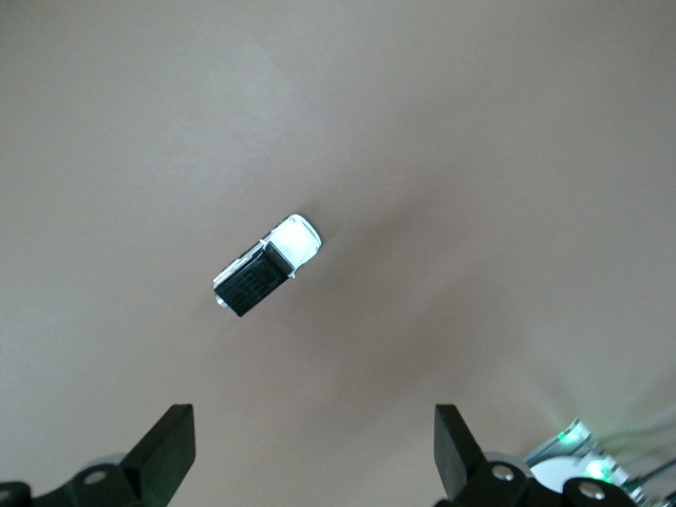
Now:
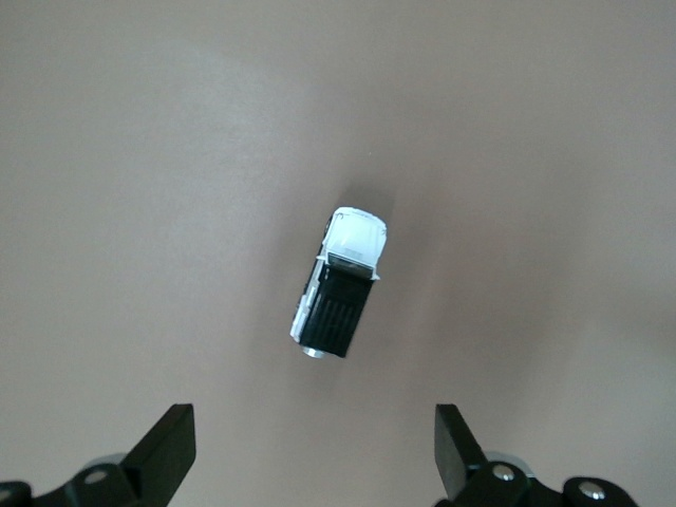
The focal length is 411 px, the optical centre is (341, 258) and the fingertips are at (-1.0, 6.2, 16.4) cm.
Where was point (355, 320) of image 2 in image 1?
[262, 296]
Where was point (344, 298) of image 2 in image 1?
[262, 277]
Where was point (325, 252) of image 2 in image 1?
[268, 240]
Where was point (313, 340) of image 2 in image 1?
[225, 293]
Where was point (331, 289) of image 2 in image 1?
[256, 267]
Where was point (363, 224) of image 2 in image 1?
[305, 235]
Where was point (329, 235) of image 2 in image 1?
[277, 229]
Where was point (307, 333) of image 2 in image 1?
[224, 286]
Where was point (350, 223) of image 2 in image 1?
[296, 229]
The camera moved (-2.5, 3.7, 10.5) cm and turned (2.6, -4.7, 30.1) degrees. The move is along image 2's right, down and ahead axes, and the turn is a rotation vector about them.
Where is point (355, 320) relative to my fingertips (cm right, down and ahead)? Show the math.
In image 1: (262, 296)
Lens distortion: small
With the camera's turn undone = (262, 296) rotated by (-2.6, 4.7, -30.1) degrees = (329, 339)
Shift in x = 329 - 355 = -26 px
Pixels from centre = 329 - 341 = -12 px
Depth = (focal length * move right - pixels from centre * move ahead) / shift = (411 * (-2.5) - (-12) * 10.5) / (-26) = (-1027.5 - (-126)) / (-26) = -901.5 / (-26) = 34.7 cm
Right of the camera = (x - centre x) * depth / focal length = (355 - 341) * 34.7 / 411 = 1.2 cm
Down from the camera = (y - centre y) * depth / focal length = (320 - 258) * 34.7 / 411 = 5.2 cm
From the fingertips = (right, down, depth) - fingertips = (1.2, 5.2, 34.7) - (-1.0, 6.2, 16.4) = (2.2, -1.0, 18.3) cm
Between the fingers? no
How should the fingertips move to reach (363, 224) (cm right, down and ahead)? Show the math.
In image 1: (305, 235)
Lens distortion: small
With the camera's turn undone = (305, 235) rotated by (-2.6, 4.7, -30.1) degrees = (335, 265)
Shift in y = 265 - 224 = 41 px
Pixels from centre = 265 - 258 = 7 px
Depth = (focal length * move down - pixels from centre * move ahead) / shift = (411 * 3.7 - 7 * 10.5) / 41 = (1520.7 - 73.5) / 41 = 1447.2 / 41 = 35.3 cm
Right of the camera = (x - centre x) * depth / focal length = (363 - 341) * 35.3 / 411 = 1.9 cm
Down from the camera = (y - centre y) * depth / focal length = (224 - 258) * 35.3 / 411 = -2.9 cm
From the fingertips = (right, down, depth) - fingertips = (1.9, -2.9, 35.3) - (-1.0, 6.2, 16.4) = (2.9, -9.1, 18.9) cm
Between the fingers? no
